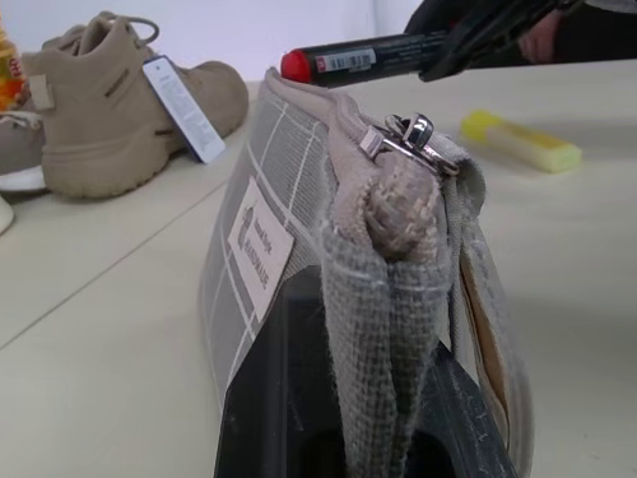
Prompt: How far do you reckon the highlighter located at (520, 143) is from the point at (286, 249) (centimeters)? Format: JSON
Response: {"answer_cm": 30.0}

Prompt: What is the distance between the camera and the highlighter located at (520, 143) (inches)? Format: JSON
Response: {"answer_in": 14.9}

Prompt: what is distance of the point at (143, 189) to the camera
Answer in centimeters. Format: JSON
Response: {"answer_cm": 43.5}

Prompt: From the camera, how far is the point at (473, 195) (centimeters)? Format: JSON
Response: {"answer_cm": 7.5}

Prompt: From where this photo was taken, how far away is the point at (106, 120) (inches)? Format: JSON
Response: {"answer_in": 16.1}

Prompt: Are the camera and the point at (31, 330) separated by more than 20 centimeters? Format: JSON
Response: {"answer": true}

